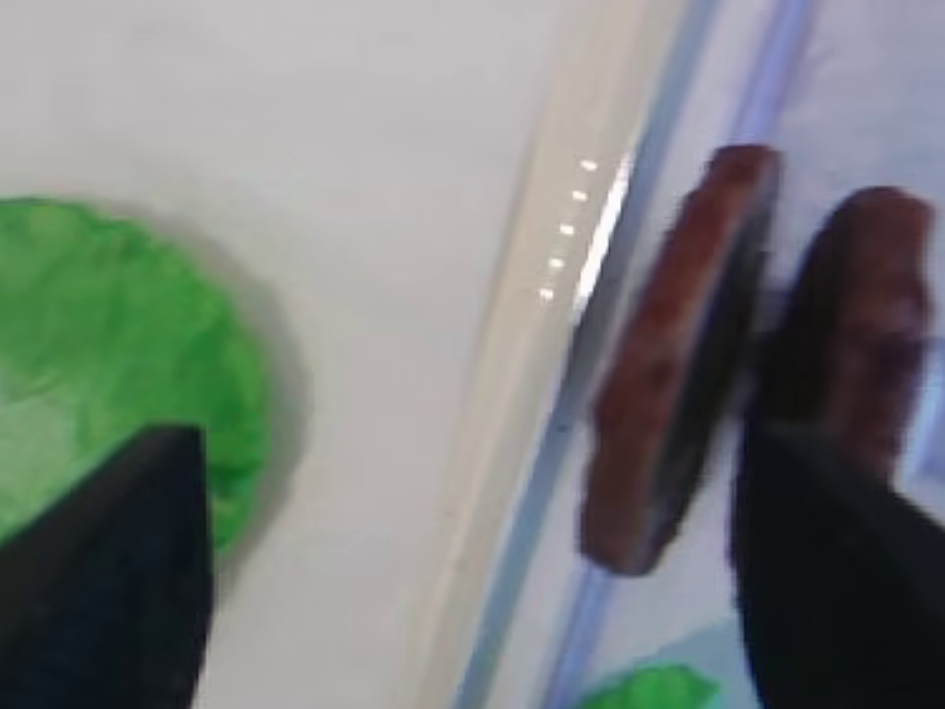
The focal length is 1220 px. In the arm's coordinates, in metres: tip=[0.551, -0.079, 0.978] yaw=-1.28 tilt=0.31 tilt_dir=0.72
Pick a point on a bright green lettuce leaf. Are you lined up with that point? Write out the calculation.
Bright green lettuce leaf: at (16, 335)
Spot straight below the gripper: (569, 277)
Error right in the picture ≈ -0.138 m
Error up in the picture ≈ -0.016 m
Picture right, in the arm's axes = (cos(yaw), sin(yaw)) = (cos(-1.28), sin(-1.28)) = (0.287, -0.958)
Picture up, in the arm's axes = (-sin(yaw), cos(yaw)) = (0.958, 0.287)
Move = error right × picture right + error up × picture up = -0.138 × (0.287, -0.958) + (-0.016) × (0.958, 0.287) = (-0.055, 0.128) m
Goal = tip + move = (0.551, -0.079) + (-0.055, 0.128) = (0.496, 0.049) m
Length of the move = √((-0.055)² + 0.128²) = 0.139 m
Lined up (within 0.02 m)? 0.139 ≥ 0.02, so no
